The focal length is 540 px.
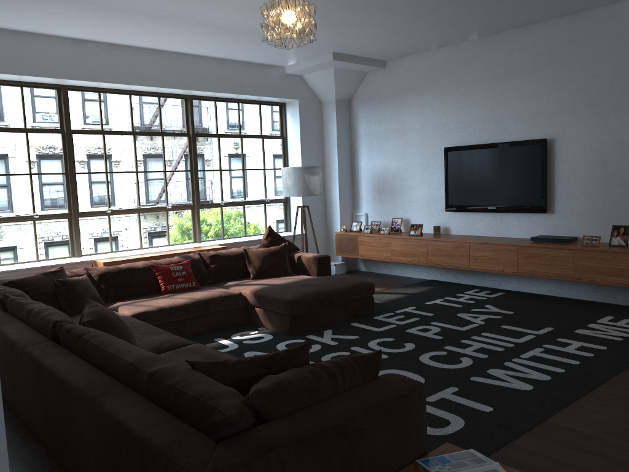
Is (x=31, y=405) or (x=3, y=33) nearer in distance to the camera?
(x=31, y=405)

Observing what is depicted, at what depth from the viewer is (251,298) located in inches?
208

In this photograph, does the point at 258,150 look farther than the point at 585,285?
Yes

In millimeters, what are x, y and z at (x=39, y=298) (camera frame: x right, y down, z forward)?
(-2264, 517, 4476)

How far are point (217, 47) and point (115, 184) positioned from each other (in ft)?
6.65

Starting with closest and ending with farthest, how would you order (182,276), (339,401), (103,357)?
(339,401) < (103,357) < (182,276)

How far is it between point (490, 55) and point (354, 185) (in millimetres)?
2727

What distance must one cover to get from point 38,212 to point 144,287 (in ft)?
5.53

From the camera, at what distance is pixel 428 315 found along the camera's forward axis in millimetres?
5417

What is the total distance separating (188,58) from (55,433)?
511cm

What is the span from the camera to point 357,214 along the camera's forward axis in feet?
26.9

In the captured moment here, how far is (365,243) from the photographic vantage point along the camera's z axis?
7549 millimetres

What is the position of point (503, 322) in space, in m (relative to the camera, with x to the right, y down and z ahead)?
(1.75, 0.80, 5.06)

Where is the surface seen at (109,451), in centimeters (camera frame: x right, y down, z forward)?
(-77, 81, 205)

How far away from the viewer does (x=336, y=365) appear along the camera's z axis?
221 centimetres

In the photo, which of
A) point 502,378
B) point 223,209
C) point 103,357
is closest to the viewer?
point 103,357

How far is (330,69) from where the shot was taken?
24.4 feet

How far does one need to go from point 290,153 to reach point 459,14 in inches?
132

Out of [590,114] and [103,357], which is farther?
[590,114]

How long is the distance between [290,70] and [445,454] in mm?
6290

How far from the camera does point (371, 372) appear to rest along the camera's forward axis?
7.47 feet

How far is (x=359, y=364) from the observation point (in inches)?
88.6

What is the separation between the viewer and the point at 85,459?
2.33 m
